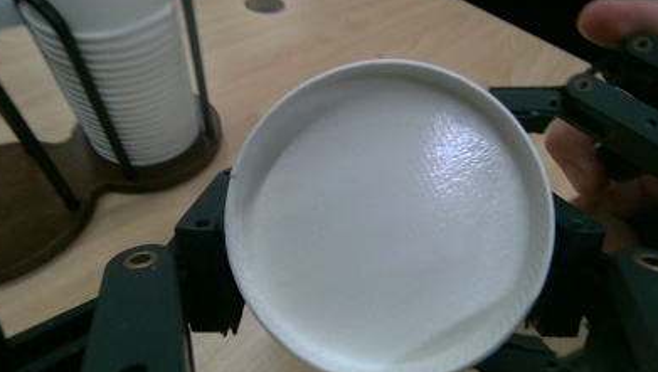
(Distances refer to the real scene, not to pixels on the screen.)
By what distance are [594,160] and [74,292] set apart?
0.880 feet

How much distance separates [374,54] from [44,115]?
0.31 m

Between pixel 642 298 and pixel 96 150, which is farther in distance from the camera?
pixel 96 150

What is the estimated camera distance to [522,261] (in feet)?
0.24

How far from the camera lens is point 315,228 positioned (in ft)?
0.26

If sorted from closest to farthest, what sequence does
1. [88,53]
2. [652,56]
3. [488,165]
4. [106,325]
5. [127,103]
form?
1. [106,325]
2. [488,165]
3. [652,56]
4. [88,53]
5. [127,103]

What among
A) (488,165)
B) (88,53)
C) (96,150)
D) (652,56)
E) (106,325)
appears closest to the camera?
(106,325)

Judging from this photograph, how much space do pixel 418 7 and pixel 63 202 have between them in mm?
462

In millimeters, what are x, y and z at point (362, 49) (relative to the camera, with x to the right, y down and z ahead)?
(38, -152, 405)

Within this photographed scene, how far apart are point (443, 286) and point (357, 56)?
0.36m

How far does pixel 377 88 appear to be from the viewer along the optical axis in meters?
0.08

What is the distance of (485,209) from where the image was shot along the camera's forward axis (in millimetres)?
76

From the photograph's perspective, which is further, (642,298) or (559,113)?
(559,113)

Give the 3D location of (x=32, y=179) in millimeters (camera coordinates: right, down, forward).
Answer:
(-195, -4, 240)

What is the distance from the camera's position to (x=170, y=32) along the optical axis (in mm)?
210

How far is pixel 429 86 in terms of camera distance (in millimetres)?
79

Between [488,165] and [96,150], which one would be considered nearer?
[488,165]

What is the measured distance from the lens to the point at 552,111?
125 millimetres

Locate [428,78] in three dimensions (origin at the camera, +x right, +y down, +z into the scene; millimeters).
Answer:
(21, -23, 78)

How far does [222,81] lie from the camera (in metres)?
0.34

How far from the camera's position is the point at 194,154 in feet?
0.88

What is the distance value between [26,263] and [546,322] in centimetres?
25.5

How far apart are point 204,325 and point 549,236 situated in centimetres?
7.3
